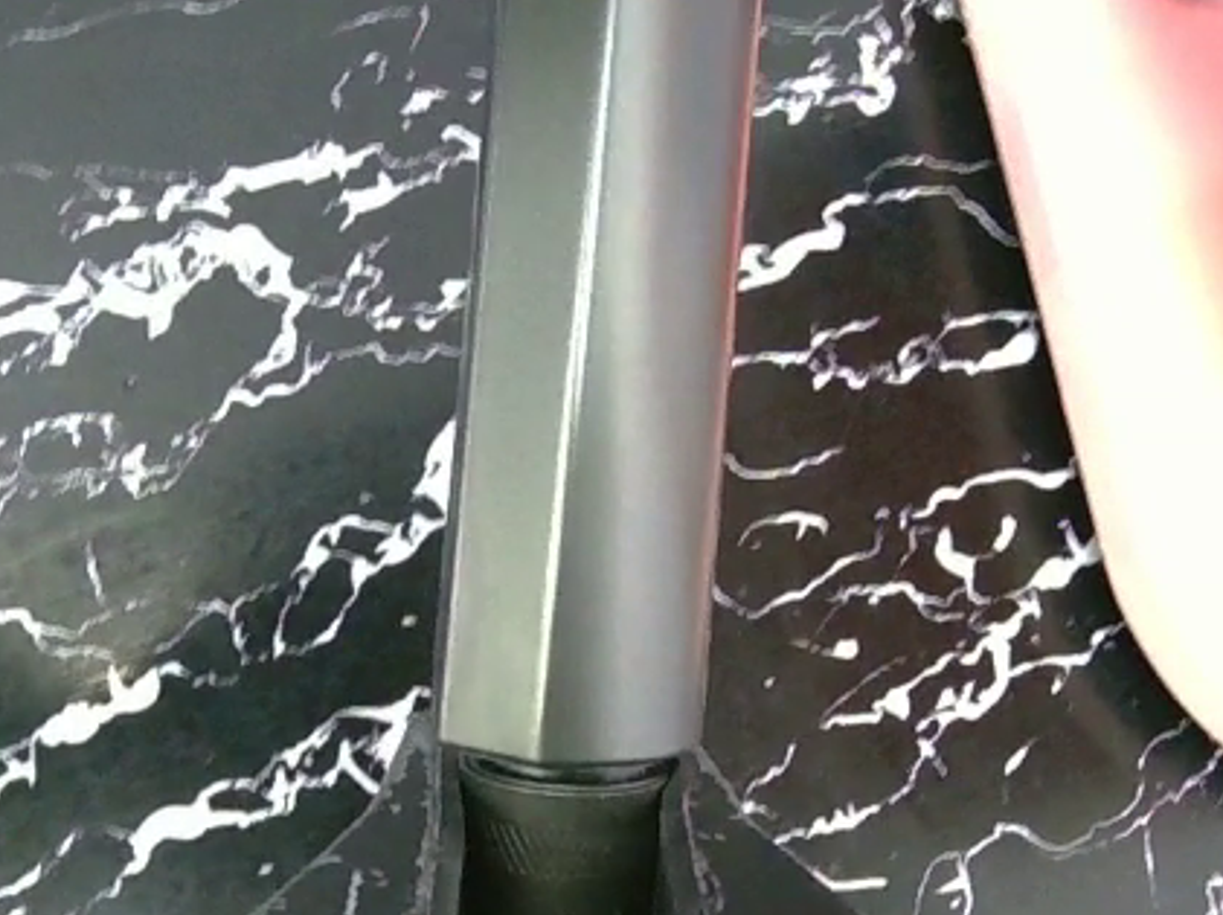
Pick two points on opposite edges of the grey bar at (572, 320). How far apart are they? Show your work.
True size: about 2.6 cm
Edge pixels: (475, 312), (730, 334)
Size in the image = sqrt((730 - 475)^2 + (334 - 312)^2) = 256 px
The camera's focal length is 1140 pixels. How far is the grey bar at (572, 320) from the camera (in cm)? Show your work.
Depth = focal length * true size / size in the image = 1140 * 2.6 / 256 = 11.6 cm
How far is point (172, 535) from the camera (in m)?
0.288
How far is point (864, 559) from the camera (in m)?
0.332
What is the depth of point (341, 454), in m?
0.304
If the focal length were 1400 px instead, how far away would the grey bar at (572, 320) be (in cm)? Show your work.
Depth = focal length * true size / size in the image = 1400 * 2.6 / 256 = 14.2 cm
